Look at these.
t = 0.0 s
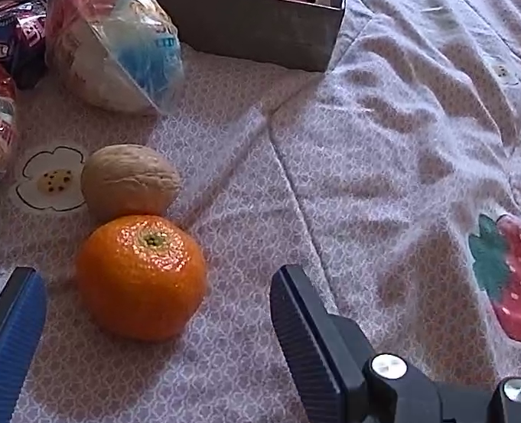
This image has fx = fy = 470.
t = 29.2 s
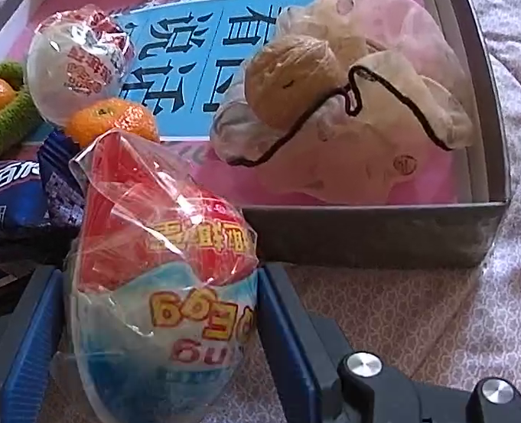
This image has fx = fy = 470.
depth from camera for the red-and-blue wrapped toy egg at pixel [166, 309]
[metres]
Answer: 0.096m
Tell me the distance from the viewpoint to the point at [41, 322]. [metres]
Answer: 0.091m
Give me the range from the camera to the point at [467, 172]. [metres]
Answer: 0.158m
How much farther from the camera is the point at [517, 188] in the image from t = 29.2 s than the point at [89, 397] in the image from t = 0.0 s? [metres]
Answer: 0.034m
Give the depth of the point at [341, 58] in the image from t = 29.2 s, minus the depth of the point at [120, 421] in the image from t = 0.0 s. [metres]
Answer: 0.029m
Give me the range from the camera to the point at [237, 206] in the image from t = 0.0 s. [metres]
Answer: 0.178m
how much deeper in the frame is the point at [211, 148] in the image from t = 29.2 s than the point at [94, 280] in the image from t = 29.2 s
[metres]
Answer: 0.103m
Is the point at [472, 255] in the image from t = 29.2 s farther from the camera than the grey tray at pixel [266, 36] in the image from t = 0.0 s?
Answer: no
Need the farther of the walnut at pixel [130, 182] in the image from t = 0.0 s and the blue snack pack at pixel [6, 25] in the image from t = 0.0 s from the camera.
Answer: the blue snack pack
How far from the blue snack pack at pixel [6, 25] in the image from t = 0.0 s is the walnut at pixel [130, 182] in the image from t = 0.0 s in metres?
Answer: 0.100m
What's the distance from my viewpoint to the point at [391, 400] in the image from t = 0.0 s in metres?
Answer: 0.077m
